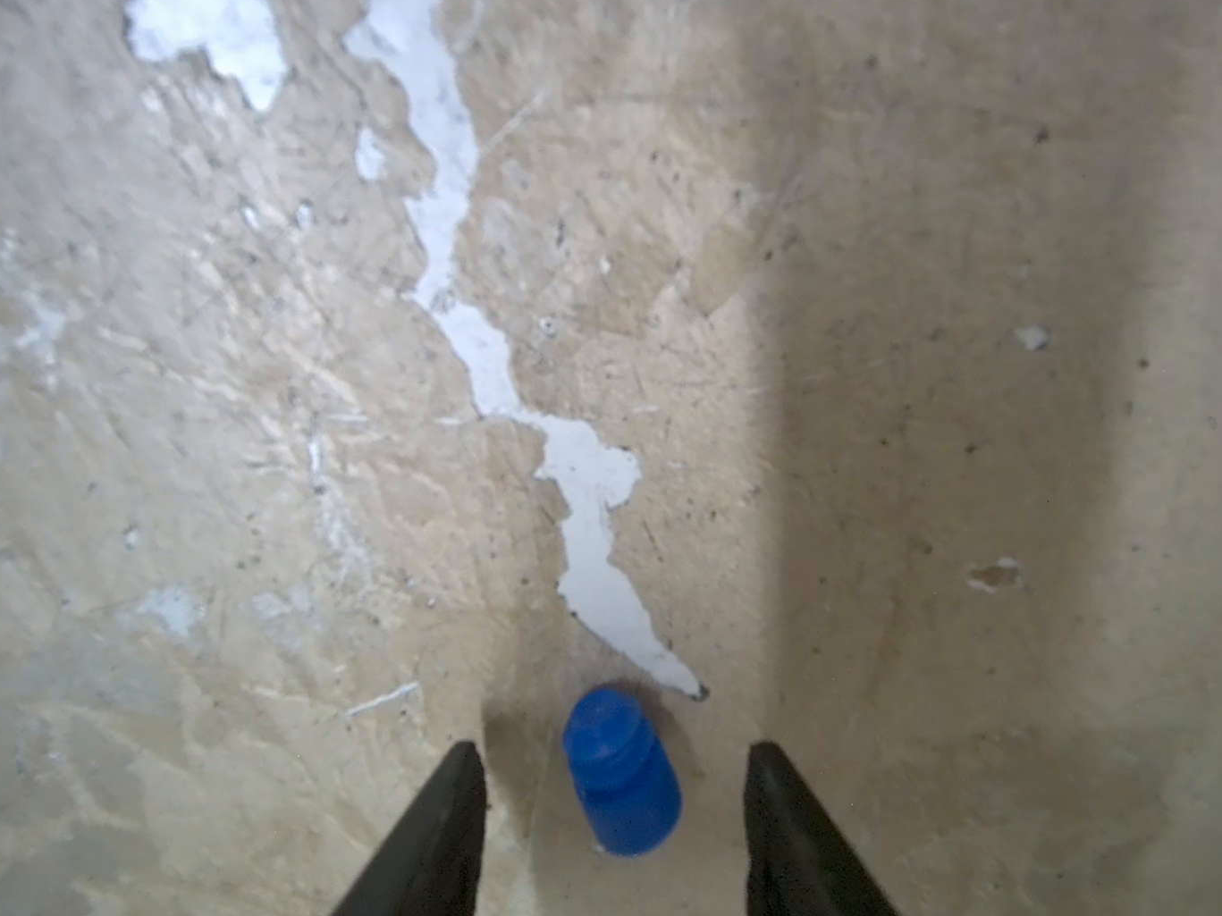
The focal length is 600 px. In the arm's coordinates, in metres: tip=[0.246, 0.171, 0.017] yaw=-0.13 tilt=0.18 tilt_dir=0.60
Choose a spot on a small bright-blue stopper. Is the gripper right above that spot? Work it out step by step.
Small bright-blue stopper: at (620, 775)
Going straight down, the gripper lands at: (617, 779)
Offset right in the picture ≈ 0.000 m
Offset up in the picture ≈ 0.003 m
Picture right, in the arm's axes = (cos(yaw), sin(yaw)) = (cos(-0.13), sin(-0.13)) = (0.992, -0.130)
Picture up, in the arm's axes = (-sin(yaw), cos(yaw)) = (0.130, 0.992)
Move = offset right × picture right + offset up × picture up = 0.000 × (0.992, -0.130) + 0.003 × (0.130, 0.992) = (0.000, 0.003) m
Target = tip + move = (0.246, 0.171) + (0.000, 0.003) = (0.246, 0.174) m
Distance to move = √(0.000² + 0.003²) = 0.003 m
Lined up (within 0.02 m)? 0.003 < 0.02, so yes
